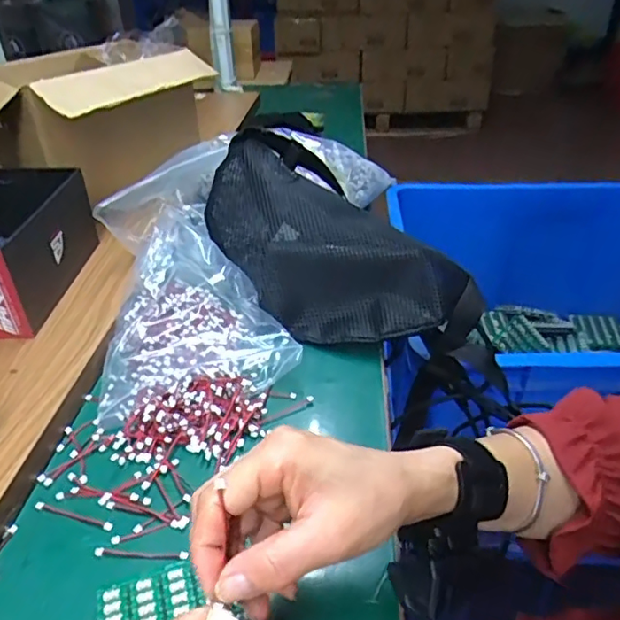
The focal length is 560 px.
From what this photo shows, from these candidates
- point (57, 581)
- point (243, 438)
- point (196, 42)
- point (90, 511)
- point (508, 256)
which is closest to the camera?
point (57, 581)

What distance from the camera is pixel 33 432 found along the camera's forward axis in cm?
40.2

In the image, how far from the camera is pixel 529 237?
1033mm

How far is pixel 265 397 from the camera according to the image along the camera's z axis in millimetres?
447

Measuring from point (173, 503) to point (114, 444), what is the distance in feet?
0.243

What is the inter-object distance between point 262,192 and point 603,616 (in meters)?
0.462

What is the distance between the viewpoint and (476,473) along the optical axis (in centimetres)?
29.8

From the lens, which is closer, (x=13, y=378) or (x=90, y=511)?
(x=90, y=511)

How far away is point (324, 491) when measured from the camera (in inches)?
10.13

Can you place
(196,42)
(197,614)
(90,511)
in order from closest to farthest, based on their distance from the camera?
(197,614) < (90,511) < (196,42)

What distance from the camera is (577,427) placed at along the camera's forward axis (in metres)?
0.351

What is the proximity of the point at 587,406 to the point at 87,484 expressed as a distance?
340mm

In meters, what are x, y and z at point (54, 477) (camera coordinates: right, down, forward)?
(-0.180, 0.118, 0.393)

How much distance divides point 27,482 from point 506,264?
95.6cm

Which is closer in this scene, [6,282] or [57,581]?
[57,581]

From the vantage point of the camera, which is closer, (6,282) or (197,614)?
(197,614)

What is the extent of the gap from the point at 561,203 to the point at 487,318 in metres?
0.231

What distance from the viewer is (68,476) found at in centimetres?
39.3

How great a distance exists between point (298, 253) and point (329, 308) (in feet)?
0.193

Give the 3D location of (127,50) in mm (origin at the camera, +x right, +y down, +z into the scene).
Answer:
(-245, -347, 747)

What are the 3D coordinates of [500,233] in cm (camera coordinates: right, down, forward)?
(35.6, -14.3, 104.0)

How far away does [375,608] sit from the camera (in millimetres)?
318

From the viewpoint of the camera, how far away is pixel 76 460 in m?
0.405
